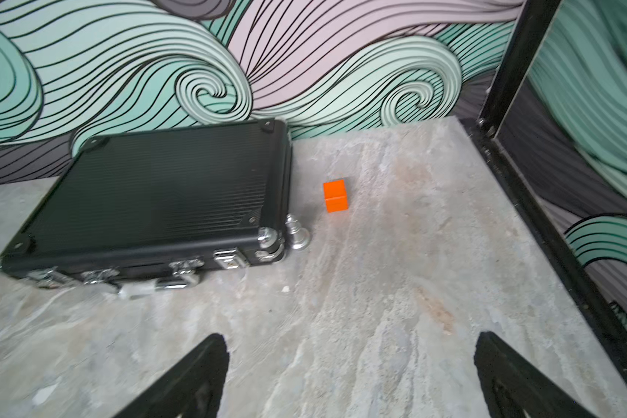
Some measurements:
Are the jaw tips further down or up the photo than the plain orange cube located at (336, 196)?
down
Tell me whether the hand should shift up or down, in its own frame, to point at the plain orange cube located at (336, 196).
down
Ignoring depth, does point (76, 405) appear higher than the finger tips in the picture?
no
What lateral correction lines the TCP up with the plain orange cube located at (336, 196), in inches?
0.7 in to the left
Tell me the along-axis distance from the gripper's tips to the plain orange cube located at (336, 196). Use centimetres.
24.5 cm
